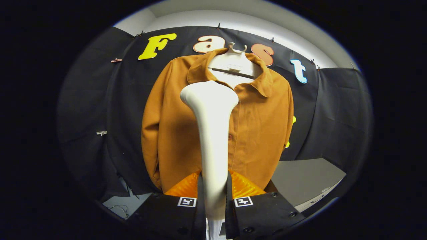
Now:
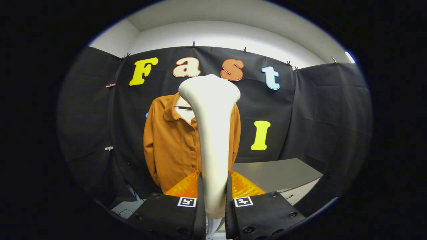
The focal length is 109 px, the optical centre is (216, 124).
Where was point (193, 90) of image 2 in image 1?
moved
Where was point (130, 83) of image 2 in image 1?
[140, 57]
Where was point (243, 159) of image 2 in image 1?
hidden
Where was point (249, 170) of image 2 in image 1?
[289, 171]
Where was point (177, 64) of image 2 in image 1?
[199, 40]
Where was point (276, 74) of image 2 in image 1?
[303, 69]
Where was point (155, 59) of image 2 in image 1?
[173, 35]
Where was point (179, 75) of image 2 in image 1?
[201, 51]
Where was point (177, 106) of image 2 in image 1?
[210, 67]
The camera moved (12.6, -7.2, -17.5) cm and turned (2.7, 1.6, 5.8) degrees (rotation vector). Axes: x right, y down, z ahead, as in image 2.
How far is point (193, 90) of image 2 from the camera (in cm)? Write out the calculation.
Match in image 1: it moved, so can't triangulate
Estimated depth ≈ 11.8 cm
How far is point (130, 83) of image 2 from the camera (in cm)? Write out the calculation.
Match in image 1: (140, 57)
Lens distortion: too large to triangulate
Estimated depth ≈ 70.3 cm
